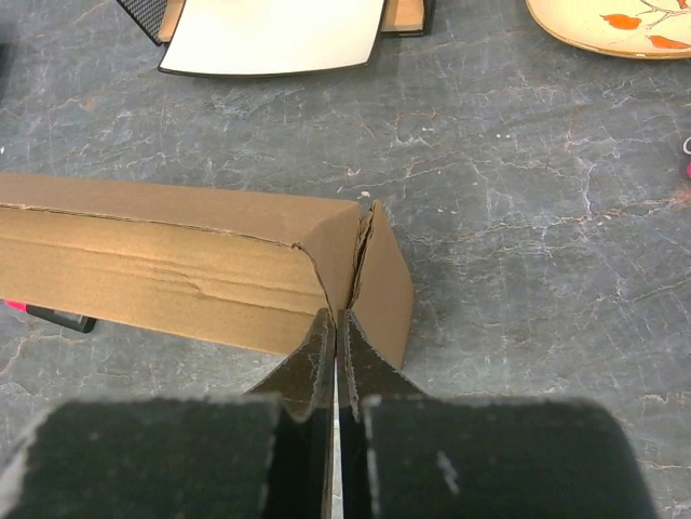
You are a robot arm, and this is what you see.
Question: Are the camera and point (662, 257) separated by more than 20cm? Write 1 for yes and 0 for no.
Answer: 1

Question: How far away from the viewer does point (24, 488) sit? In cm, please. Roughly is fine. Number only.
Answer: 3

Question: does point (619, 205) exceed 56cm in distance from the camera
Write 1 for yes and 0 for no.
Answer: 0

